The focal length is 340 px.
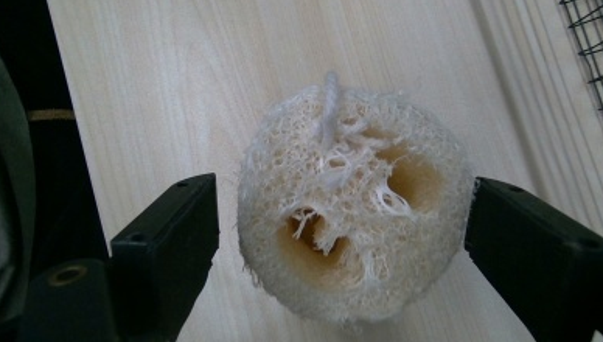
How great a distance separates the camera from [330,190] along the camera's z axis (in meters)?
0.08

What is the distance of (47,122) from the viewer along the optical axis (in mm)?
287

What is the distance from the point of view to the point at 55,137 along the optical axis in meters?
0.29

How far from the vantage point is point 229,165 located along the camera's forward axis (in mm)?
168

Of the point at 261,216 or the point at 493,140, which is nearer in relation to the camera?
the point at 261,216

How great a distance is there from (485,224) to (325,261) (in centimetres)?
4.3

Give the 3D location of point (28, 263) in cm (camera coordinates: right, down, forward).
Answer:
(-20.5, 7.0, 25.8)

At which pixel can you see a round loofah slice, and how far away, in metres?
(353, 215), 0.084 metres

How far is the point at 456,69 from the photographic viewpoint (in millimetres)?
159

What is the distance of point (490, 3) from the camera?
158 millimetres

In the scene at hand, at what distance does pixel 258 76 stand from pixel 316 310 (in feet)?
0.39

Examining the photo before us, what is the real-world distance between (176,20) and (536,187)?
19.4 centimetres

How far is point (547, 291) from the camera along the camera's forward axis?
6.7 cm

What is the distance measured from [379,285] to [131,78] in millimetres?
159

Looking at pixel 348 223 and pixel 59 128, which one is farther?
pixel 59 128

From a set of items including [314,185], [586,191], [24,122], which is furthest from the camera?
[24,122]

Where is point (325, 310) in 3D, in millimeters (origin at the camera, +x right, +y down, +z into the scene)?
(6, 36, 87)

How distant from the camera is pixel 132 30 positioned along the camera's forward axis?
176mm
